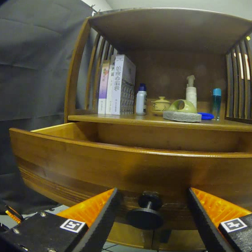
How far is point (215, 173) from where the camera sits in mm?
125

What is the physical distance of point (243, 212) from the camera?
0.203ft

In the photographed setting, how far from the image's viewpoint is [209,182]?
0.128 metres

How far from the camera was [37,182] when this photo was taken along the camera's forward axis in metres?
0.219

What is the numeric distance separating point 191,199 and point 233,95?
21.35 inches

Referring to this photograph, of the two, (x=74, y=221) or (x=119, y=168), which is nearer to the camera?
(x=74, y=221)

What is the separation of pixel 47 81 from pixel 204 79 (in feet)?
3.127

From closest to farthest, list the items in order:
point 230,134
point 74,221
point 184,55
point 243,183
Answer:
point 74,221 < point 243,183 < point 230,134 < point 184,55

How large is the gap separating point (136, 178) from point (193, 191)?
0.064 metres

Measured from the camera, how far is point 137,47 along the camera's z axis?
23.63 inches

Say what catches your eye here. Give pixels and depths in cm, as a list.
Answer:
- blue tube (216, 102): 48.8 cm
- grey sponge (181, 116): 30.3 cm
- countertop stand books (117, 86): 48.7 cm
- pump bottle (191, 91): 52.4 cm
- lidded pot (160, 104): 52.5 cm
- small white bottle (141, 100): 53.8 cm

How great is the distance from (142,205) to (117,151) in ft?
0.252

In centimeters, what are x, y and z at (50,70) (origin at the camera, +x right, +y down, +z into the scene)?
(-55.4, -44.4, 87.9)

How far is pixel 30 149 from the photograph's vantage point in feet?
0.676

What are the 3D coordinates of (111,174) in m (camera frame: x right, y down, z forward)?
(-0.019, 0.064, 0.161)

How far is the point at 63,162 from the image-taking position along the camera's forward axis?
18.2 cm

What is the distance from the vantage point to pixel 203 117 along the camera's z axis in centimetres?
43.6

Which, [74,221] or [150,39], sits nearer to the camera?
[74,221]
